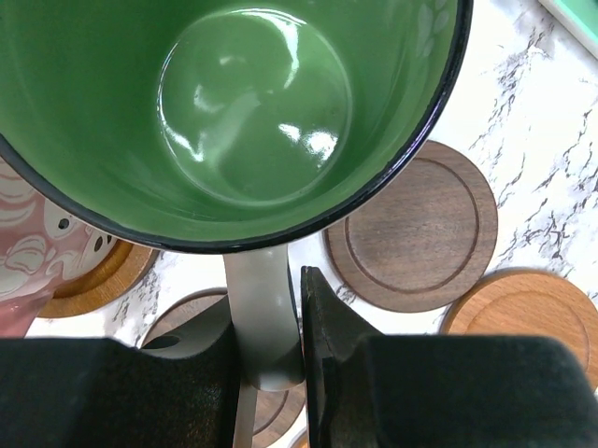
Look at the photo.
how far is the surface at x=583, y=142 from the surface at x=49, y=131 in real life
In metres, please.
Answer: ~0.236 m
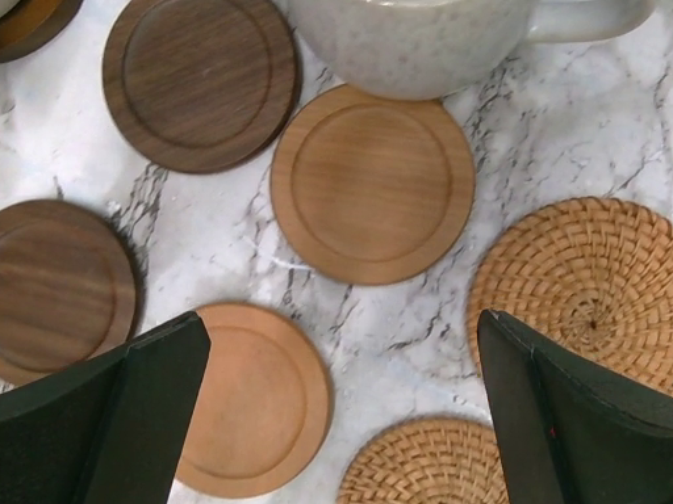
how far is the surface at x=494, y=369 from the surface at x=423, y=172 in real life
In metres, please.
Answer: ~0.113 m
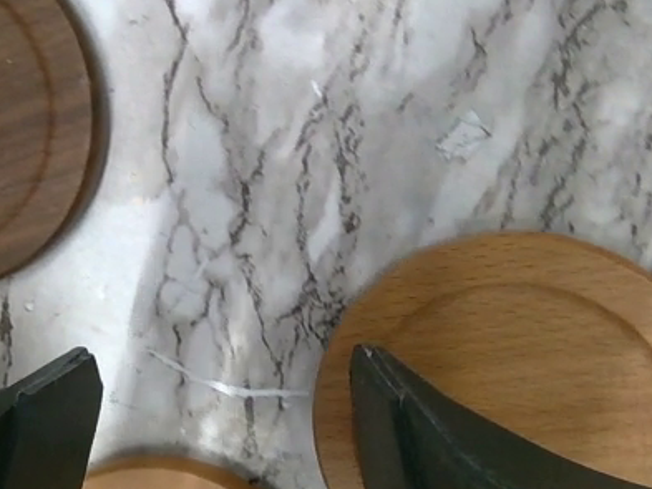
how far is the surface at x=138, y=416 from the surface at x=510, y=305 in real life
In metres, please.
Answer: ~0.099 m
